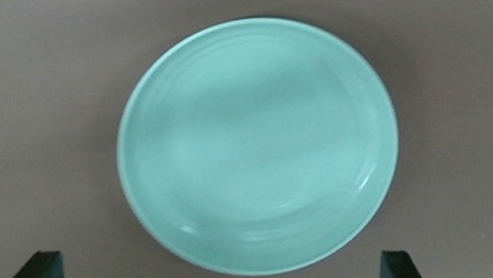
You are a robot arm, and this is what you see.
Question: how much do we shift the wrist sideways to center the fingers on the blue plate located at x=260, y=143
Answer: right by 1.2 centimeters

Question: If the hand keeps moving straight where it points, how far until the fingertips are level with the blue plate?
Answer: about 23.3 centimeters

